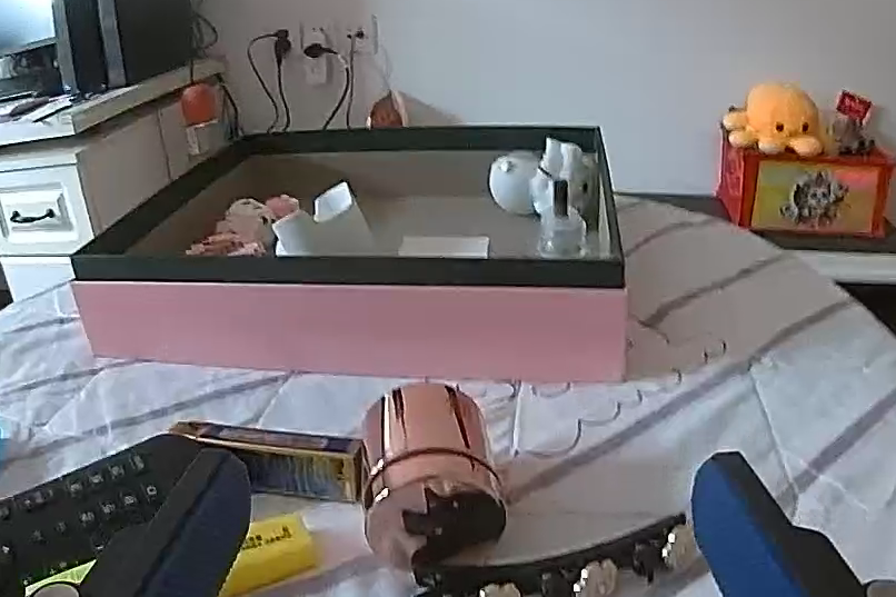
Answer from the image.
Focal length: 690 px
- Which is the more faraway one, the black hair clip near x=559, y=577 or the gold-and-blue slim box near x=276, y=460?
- the gold-and-blue slim box
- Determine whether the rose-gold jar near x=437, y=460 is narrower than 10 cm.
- yes
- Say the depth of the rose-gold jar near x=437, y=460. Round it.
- about 20 cm
